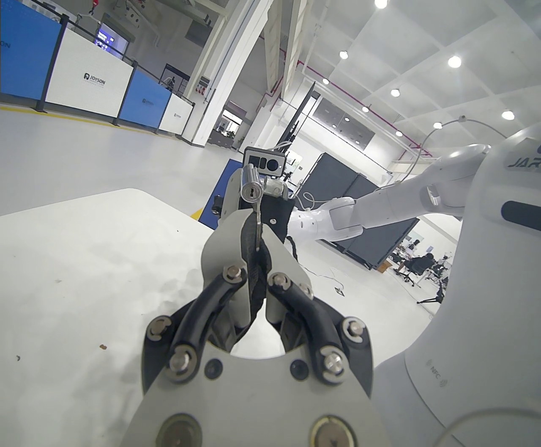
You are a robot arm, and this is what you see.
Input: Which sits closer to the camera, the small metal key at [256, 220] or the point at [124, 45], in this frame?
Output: The small metal key at [256, 220] is nearer.
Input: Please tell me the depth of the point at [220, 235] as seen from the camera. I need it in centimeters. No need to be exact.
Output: About 11 centimeters from the camera.
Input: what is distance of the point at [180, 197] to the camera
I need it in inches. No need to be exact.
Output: That's 98 inches.
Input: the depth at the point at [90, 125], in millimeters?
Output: Around 3007 millimeters.
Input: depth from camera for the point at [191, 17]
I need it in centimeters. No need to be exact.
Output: Maybe 470 centimeters.
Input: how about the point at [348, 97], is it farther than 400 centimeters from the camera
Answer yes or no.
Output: yes
